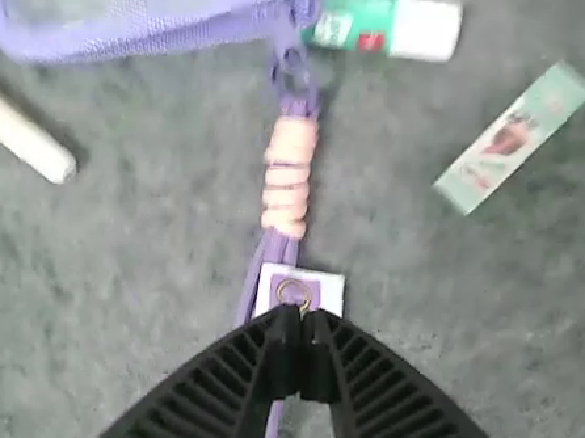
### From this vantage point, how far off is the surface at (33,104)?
About 227 mm

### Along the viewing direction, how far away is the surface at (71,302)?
About 222 mm

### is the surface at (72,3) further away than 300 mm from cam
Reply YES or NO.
NO

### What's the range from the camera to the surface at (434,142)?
About 212 mm

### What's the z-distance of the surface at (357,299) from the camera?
About 212 mm

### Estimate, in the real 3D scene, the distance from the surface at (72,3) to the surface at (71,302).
About 109 mm

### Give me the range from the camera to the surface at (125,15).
About 221 mm

